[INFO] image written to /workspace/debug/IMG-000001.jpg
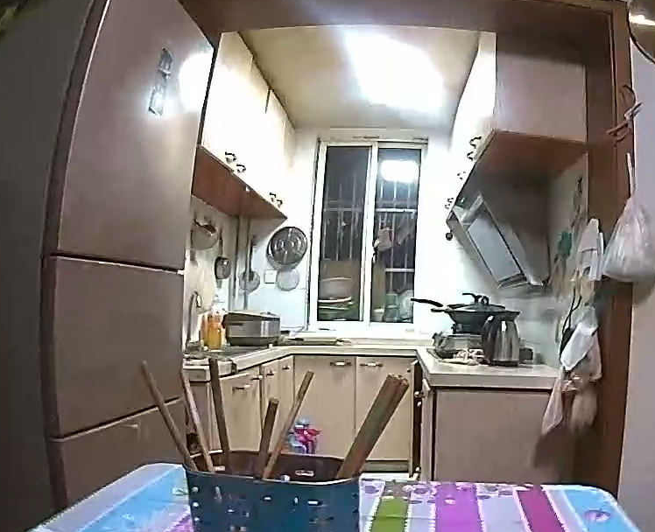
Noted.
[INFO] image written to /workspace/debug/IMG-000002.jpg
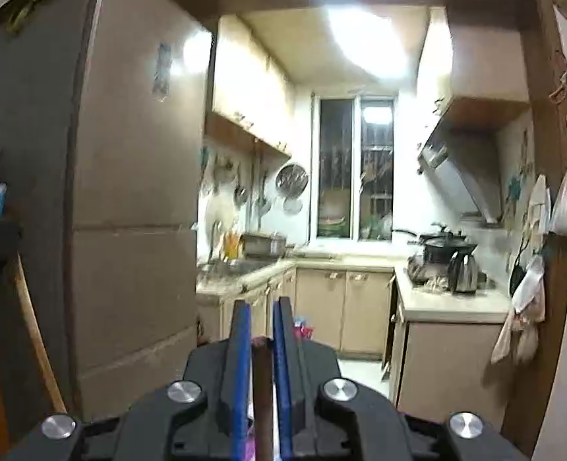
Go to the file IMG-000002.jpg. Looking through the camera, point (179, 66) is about 1.17 m away.
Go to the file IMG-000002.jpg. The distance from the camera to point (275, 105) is 3.06 m.
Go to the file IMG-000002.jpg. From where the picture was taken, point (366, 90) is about 3.50 m away.
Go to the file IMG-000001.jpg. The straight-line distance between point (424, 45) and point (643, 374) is 1.93 m.
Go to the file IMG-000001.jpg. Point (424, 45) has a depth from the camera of 2.57 m.
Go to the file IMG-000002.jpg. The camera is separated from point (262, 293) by 2.36 m.
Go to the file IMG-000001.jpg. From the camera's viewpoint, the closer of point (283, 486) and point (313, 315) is point (283, 486).
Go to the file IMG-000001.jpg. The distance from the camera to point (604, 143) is 1.62 m.
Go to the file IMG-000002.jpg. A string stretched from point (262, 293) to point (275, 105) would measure 1.52 m.
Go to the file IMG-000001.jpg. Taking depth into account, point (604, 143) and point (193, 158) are 1.30 m apart.
